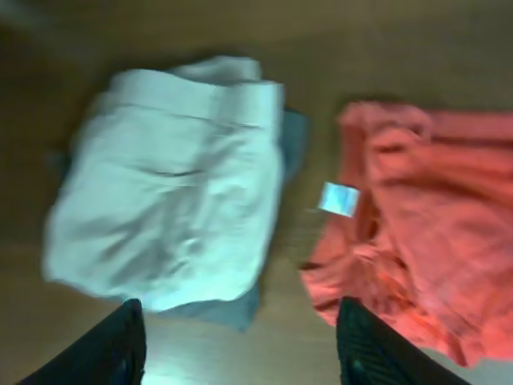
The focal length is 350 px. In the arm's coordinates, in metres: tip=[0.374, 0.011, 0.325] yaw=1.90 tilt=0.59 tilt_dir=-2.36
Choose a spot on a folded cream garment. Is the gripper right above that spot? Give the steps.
Folded cream garment: at (168, 183)
Spot straight below the gripper: (321, 241)
Error right in the image ~ -0.169 m
Error up in the image ~ 0.066 m
Image right, in the arm's axes = (cos(yaw), sin(yaw)) = (cos(1.90), sin(1.90)) = (-0.323, 0.946)
Image up, in the arm's axes = (-sin(yaw), cos(yaw)) = (-0.946, -0.323)
Move = error right * image right + error up * image up = -0.169 * (-0.323, 0.946) + 0.066 * (-0.946, -0.323) = (-0.008, -0.181) m
Target = tip + move = (0.374, 0.011) + (-0.008, -0.181) = (0.366, -0.170) m
Length of the move = sqrt((-0.008)**2 + (-0.181)**2) = 0.181 m
Lined up (within 0.02 m)? 0.181 >= 0.02, so no
